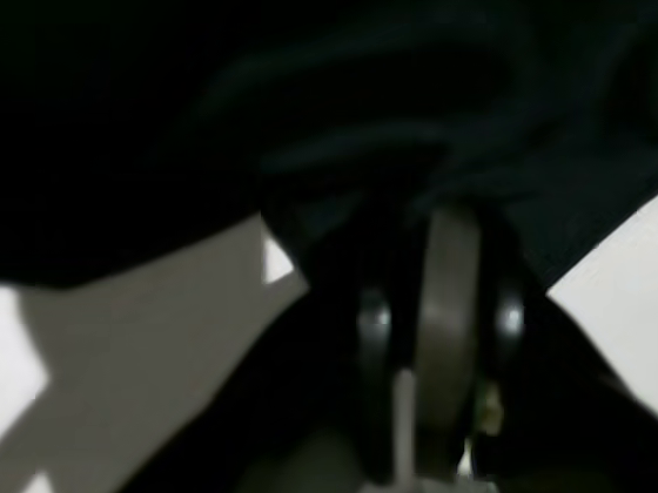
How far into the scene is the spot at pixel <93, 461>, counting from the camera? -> 10.6 centimetres, roughly.
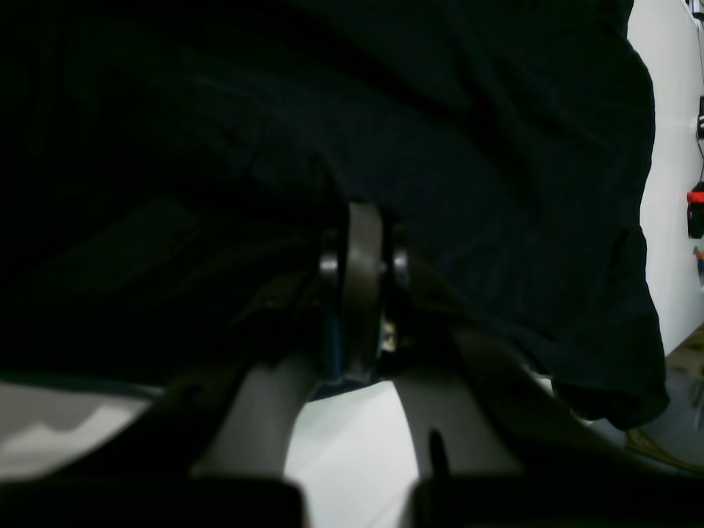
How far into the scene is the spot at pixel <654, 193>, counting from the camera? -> 64.3 centimetres, roughly.
